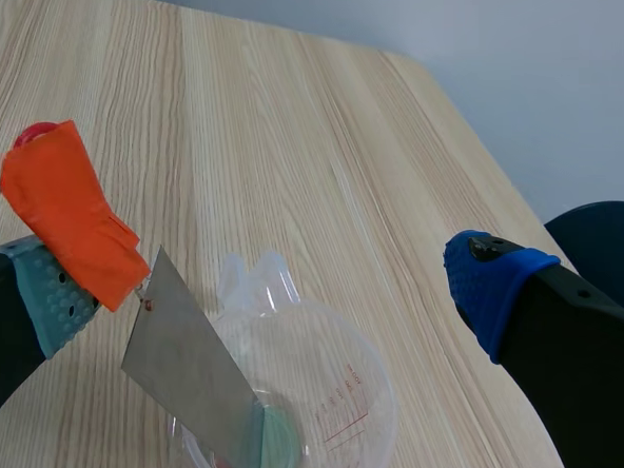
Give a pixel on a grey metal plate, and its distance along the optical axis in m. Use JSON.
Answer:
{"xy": [194, 373], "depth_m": 0.151}

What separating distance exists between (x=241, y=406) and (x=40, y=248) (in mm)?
144

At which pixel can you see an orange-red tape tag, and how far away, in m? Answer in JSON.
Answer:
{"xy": [72, 226], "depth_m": 0.090}

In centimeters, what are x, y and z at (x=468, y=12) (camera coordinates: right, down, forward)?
(23.6, -33.5, 61.4)

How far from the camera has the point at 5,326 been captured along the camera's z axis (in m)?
0.081

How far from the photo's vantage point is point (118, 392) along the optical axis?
0.738ft

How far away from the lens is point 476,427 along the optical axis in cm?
27.8

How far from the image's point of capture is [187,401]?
0.468 feet

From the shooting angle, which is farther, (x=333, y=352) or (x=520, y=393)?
(x=520, y=393)

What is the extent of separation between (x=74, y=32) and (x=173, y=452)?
43.9cm

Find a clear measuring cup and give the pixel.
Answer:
[320, 405]

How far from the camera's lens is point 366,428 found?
18.0 centimetres

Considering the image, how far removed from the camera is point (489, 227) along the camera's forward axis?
0.436 m

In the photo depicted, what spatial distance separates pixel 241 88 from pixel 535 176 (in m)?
0.547

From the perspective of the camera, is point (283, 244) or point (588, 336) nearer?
point (588, 336)

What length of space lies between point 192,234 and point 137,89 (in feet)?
0.630

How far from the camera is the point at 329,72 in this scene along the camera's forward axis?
55.7 cm

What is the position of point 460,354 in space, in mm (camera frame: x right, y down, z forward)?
(113, 93, 314)

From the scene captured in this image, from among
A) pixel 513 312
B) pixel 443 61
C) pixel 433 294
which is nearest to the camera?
pixel 513 312

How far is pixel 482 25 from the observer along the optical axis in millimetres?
618
